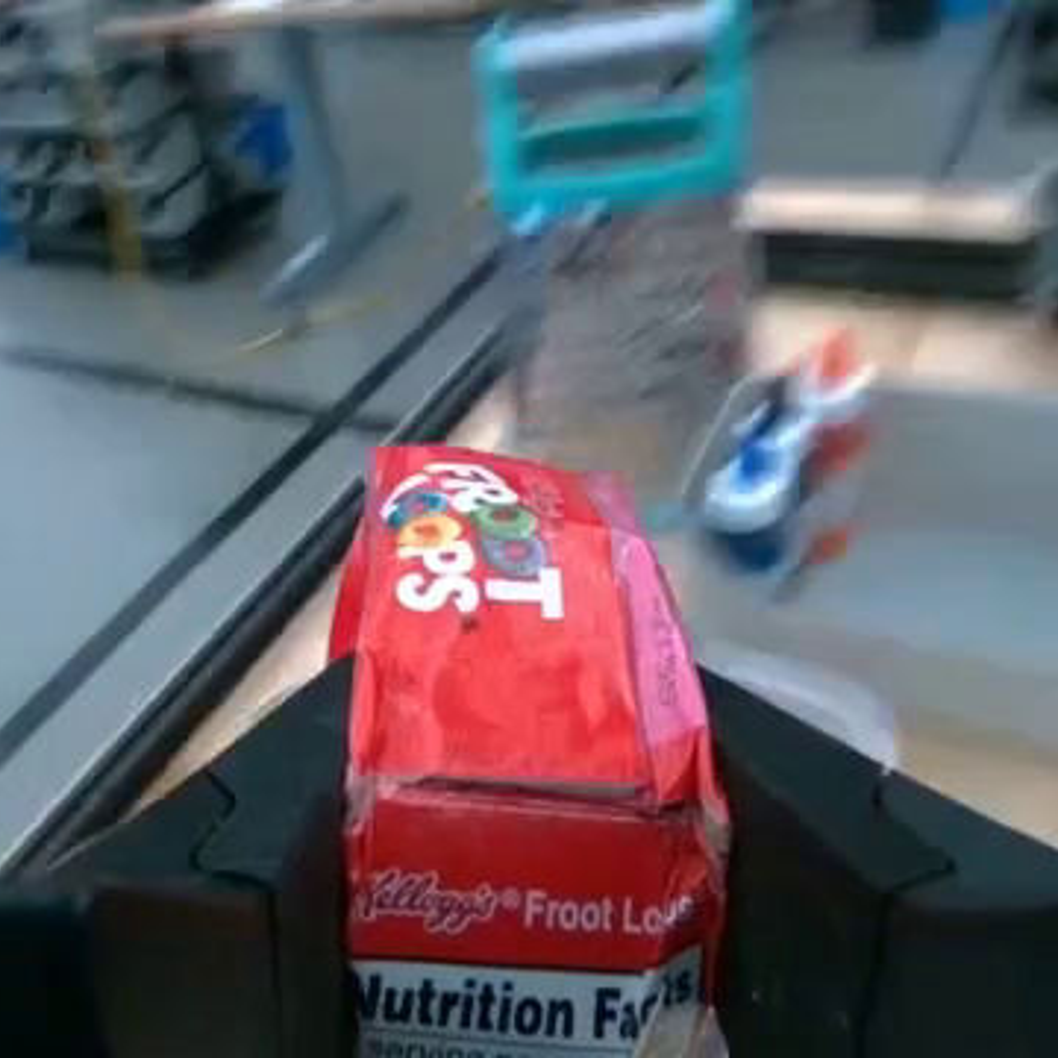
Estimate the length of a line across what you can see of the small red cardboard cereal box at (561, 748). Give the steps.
Actual size ≈ 3.1 cm
Edge pixels: (350, 759), (708, 741)
Size in pixels = √((708 - 350)² + (759 - 741)²) = 358 px
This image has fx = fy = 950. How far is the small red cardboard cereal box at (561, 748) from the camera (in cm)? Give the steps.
Distance from the camera = focal length × actual size / size in pixels = 950 × 3.1 / 358 = 8.2 cm
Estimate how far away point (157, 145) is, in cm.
286.3
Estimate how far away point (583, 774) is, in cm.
8.0
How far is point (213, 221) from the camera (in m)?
3.078
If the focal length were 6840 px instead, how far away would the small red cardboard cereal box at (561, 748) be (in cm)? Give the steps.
Distance from the camera = focal length × actual size / size in pixels = 6840 × 3.1 / 358 = 59.2 cm
